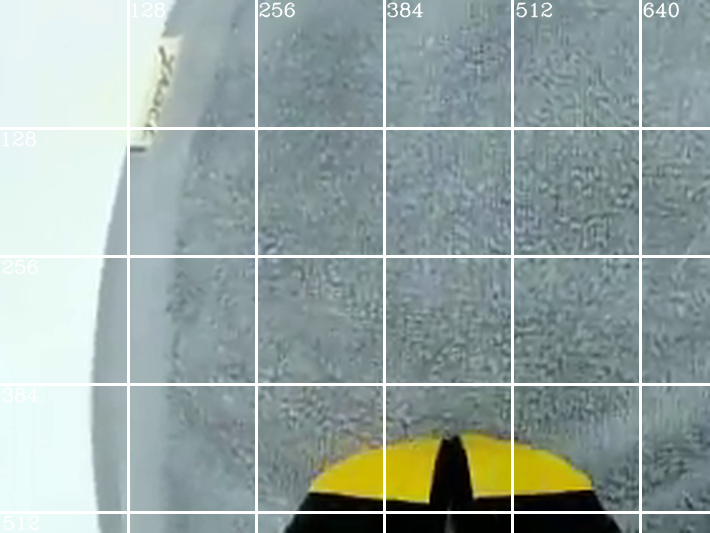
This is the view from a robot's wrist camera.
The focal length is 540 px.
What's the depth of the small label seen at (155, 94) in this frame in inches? about 6.4 inches
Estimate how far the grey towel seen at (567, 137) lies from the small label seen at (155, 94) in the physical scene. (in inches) about 5.1 inches
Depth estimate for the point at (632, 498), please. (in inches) about 4.3 inches
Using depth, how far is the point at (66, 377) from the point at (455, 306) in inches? about 4.9 inches
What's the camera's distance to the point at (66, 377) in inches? about 6.1 inches
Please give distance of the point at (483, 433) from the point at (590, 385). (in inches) about 1.1 inches
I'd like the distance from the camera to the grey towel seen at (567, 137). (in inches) about 4.9 inches
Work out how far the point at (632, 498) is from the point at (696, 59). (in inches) about 4.7 inches
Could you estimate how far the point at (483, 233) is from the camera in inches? about 5.0 inches
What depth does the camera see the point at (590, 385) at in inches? about 4.5 inches
